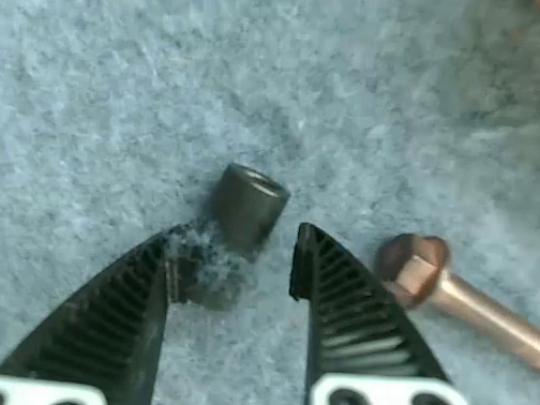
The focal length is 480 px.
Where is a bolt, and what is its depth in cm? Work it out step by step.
Location: (414, 263)
Endpoints: (388, 242), (527, 363)
Size in the image = √((527 − 388)² + (363 − 242)²) = 184 px
Real size ≈ 4.7 cm
Depth = focal length × real size ÷ size in the image = 480 × 4.7 ÷ 184 = 12.3 cm
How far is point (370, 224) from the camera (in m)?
0.131
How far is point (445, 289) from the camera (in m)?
0.120
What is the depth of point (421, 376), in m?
0.079
